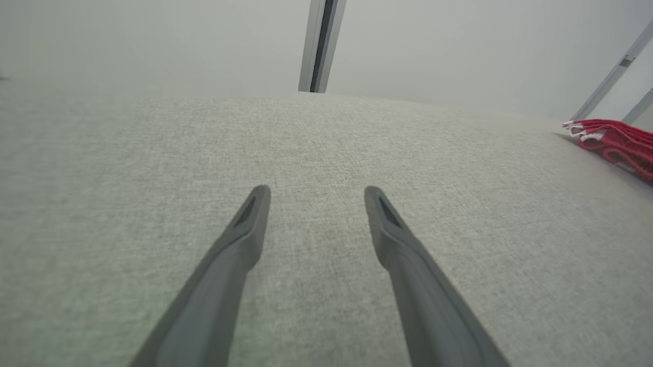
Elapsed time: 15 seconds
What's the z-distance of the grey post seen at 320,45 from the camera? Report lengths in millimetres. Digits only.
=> 557
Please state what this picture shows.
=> The picture shows two grey gripper fingers above a pale grey surface, with a folded red and white cloth item near the right edge.
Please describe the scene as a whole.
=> Two grey gripper fingers extend over a wide, pale grey surface that is largely empty. A red and white fabric item lies at the right side. Behind the surface are a pale wall and metallic grey posts or frame pieces.
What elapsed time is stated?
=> The stated elapsed time is 15 seconds.
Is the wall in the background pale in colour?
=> Yes, it is.
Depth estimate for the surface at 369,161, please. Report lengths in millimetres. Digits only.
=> 178
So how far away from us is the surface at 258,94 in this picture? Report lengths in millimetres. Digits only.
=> 565
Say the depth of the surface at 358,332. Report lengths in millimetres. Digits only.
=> 92
